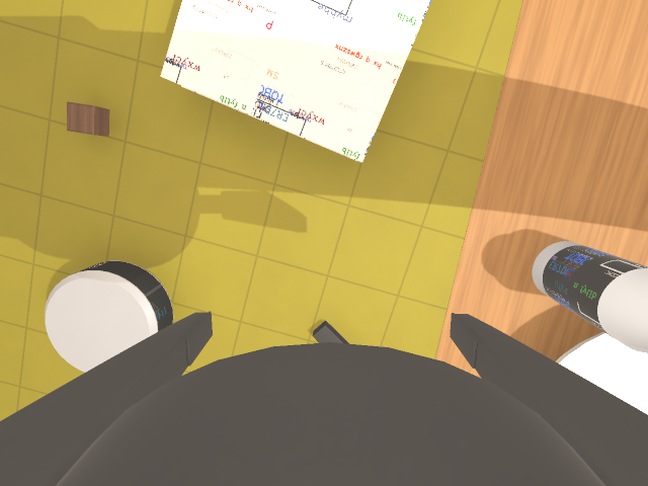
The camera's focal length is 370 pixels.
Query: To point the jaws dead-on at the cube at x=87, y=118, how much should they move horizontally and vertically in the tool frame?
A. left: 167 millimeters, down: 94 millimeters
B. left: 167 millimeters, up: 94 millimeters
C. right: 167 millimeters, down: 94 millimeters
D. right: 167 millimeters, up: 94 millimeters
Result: B
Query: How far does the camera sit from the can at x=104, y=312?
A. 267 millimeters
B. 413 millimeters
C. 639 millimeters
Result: A
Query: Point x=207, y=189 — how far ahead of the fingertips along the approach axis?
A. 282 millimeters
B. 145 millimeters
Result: B
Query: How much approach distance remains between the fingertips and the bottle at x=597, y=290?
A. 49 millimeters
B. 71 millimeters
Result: B
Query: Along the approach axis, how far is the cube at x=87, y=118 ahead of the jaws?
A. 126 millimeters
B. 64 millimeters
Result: A
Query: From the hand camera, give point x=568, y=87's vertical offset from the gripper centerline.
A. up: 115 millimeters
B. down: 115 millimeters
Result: A
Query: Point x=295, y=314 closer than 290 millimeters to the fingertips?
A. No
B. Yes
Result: B
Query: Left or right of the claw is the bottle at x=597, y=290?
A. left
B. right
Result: B
